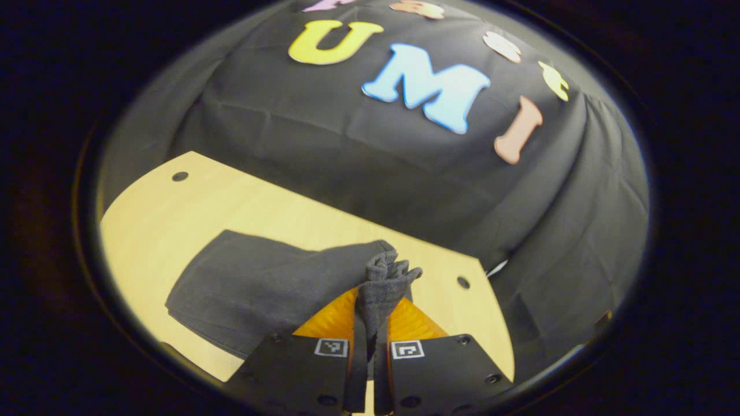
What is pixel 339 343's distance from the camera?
0.058m

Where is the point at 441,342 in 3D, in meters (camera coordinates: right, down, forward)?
(0.031, 0.064, 0.056)

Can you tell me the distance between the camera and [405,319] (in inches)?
3.43

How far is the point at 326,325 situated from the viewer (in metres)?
0.078

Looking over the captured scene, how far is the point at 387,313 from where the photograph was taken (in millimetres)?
93

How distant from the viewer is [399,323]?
83 millimetres

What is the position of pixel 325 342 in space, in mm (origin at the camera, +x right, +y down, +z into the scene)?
(-18, 62, 58)

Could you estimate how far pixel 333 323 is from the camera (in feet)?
0.264

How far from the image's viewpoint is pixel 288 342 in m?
0.054

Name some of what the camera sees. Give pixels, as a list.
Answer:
- bench (173, 213)

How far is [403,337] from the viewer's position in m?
0.069
